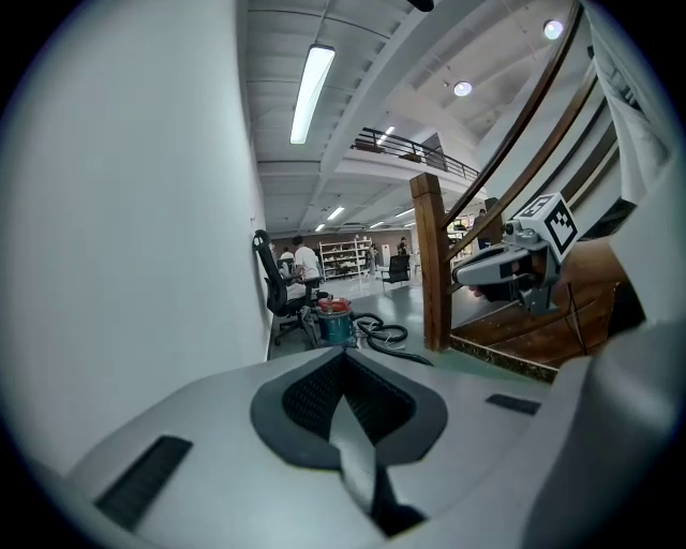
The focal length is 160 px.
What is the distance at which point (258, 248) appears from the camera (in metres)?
1.450

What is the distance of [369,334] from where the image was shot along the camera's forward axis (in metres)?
1.430

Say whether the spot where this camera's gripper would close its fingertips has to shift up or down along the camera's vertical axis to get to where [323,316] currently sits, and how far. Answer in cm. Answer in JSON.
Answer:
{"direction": "down", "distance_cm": 33.9}

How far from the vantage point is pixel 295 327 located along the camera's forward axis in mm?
1686

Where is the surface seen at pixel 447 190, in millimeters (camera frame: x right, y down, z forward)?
(3025, -2326, 3901)

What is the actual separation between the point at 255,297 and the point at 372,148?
13.023ft

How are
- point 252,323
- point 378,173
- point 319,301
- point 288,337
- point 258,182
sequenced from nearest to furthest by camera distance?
point 252,323 < point 319,301 < point 288,337 < point 258,182 < point 378,173

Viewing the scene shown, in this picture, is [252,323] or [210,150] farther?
[252,323]

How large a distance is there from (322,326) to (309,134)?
255.5 centimetres

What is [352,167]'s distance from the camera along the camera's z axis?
2814 millimetres

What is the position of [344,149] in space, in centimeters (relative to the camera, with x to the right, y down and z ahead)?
(2.9, -181.8, 208.7)

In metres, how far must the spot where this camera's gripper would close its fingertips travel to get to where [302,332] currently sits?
1.872

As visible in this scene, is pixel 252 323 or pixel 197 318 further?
pixel 252 323

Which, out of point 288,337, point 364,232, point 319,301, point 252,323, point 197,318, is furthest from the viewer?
point 364,232

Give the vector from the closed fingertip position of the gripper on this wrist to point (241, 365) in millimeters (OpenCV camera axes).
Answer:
(-465, 375, 491)

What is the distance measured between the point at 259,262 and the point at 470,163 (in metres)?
8.020

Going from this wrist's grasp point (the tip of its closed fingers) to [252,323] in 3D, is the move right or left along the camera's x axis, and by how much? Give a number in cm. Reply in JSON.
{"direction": "left", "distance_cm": 63.5}

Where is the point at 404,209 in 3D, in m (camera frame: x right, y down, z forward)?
(2.156, -2.132, 5.223)

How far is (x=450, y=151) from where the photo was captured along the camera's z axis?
14.380 ft

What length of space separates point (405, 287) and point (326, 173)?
2879 mm

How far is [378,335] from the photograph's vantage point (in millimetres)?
1403

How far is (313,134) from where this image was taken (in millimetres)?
1930

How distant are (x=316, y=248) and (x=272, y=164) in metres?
3.925

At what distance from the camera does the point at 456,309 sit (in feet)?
5.906

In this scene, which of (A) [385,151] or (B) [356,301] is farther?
(A) [385,151]

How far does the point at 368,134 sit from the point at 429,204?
12.102 feet

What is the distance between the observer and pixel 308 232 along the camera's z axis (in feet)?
19.687
